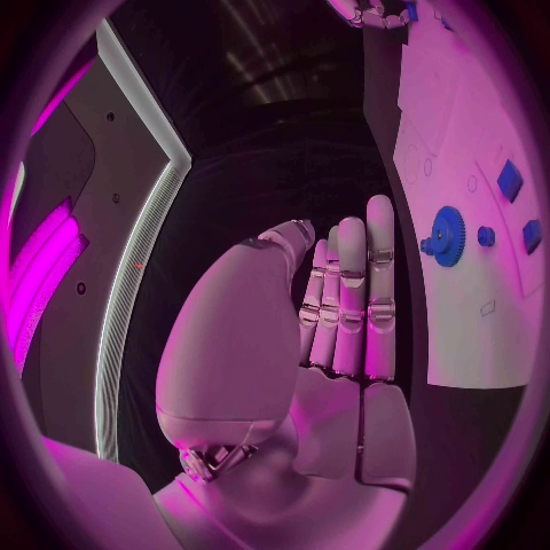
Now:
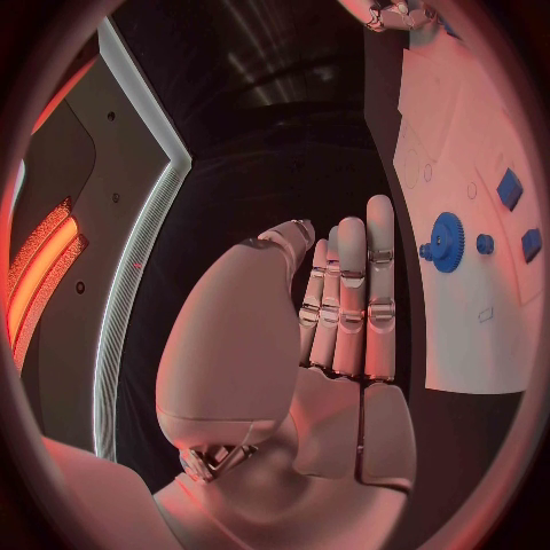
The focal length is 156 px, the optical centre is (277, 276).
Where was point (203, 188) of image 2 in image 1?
[203, 187]
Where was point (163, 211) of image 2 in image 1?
[163, 211]
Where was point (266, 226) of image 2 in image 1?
[266, 226]
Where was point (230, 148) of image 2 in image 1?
[230, 147]
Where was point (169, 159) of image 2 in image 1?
[168, 159]
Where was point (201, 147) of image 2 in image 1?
[200, 146]
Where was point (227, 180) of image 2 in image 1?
[227, 179]
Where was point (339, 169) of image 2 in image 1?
[339, 166]
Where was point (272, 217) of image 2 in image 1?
[272, 215]
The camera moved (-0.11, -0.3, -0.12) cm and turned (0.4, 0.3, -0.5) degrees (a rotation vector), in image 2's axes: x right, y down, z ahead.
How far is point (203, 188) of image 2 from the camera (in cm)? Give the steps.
Same point in image 1: (203, 187)
Lens distortion: too large to triangulate
Depth ≈ 114.8 cm
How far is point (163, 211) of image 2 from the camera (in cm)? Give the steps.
Same point in image 1: (163, 211)
Lens distortion: too large to triangulate
Depth ≈ 120.1 cm
